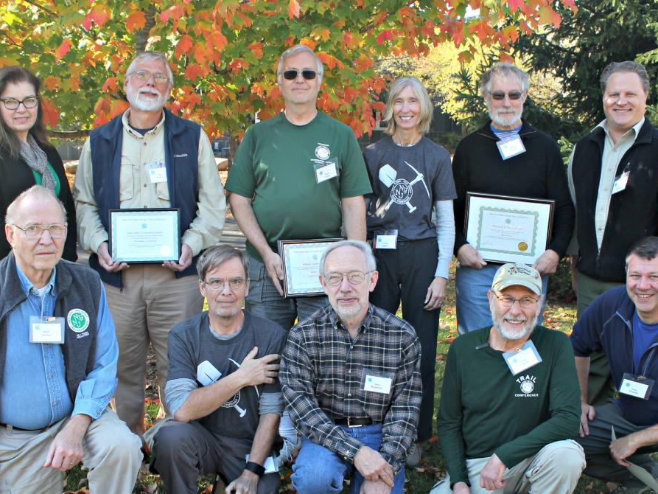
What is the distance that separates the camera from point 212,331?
4.03 m

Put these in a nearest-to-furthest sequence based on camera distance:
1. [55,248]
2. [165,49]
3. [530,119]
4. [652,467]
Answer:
1. [55,248]
2. [652,467]
3. [165,49]
4. [530,119]

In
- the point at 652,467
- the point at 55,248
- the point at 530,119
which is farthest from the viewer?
the point at 530,119

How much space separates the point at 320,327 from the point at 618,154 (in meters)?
2.31

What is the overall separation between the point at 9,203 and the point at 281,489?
240 centimetres

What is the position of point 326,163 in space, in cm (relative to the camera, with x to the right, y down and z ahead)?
(-2, -52, 449)

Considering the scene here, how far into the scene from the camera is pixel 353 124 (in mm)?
6528

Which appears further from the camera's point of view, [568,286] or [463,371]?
[568,286]

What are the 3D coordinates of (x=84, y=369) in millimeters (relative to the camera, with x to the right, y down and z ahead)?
(-1246, 621, 3672)

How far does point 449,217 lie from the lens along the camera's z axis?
4671mm

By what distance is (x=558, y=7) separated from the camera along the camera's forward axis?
8.80 meters

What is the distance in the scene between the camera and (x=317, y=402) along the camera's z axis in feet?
12.7

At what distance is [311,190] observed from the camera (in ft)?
14.7

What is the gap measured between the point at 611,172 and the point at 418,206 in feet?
4.20

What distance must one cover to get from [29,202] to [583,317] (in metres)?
3.18

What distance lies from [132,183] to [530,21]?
309 centimetres

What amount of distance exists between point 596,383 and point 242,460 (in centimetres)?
242

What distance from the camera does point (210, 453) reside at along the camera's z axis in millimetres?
3859

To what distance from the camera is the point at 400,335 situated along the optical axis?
386 centimetres

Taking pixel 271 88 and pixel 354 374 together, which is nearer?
pixel 354 374

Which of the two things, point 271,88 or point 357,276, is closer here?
point 357,276

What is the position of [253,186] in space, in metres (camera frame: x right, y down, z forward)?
(-0.49, -0.39, 4.61)

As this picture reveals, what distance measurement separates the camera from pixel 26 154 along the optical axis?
4387mm
